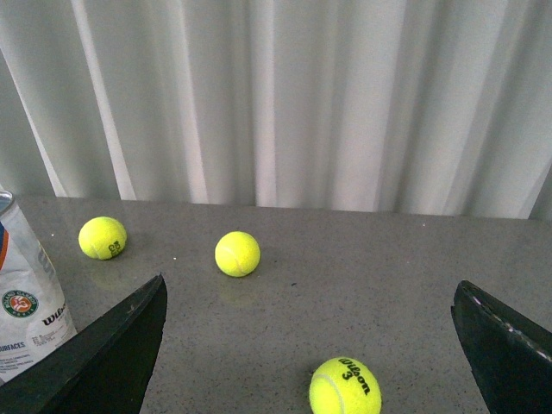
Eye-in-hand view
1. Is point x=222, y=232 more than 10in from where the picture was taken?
Yes.
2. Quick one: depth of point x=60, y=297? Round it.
Its depth is about 33cm.
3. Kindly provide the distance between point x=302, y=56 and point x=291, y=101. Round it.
About 8cm.
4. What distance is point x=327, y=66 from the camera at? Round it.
Somewhere near 60cm.
